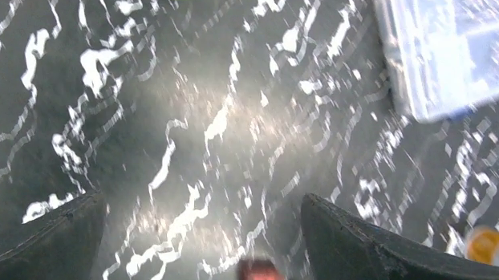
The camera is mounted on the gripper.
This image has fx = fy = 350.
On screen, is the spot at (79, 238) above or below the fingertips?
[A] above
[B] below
[B]
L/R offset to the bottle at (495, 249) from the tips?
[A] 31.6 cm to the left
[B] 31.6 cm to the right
[B]
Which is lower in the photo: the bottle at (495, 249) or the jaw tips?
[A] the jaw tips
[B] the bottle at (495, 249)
[B]
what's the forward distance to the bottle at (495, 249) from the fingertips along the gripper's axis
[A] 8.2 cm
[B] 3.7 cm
[A]
